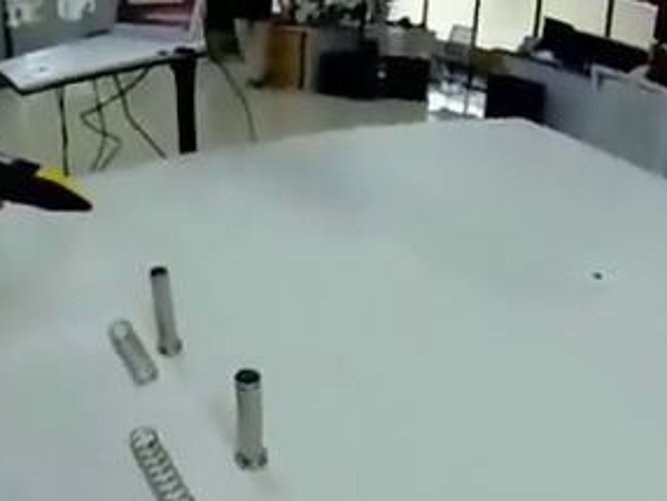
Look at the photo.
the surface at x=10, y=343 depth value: 0.3 m
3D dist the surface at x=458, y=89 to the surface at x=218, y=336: 5.3 m
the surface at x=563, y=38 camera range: 4.3 m
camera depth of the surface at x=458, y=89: 5.0 m
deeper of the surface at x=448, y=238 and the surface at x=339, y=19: the surface at x=339, y=19
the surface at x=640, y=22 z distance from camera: 3.8 m
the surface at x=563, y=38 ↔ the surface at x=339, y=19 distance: 2.3 m
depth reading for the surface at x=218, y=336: 0.3 m
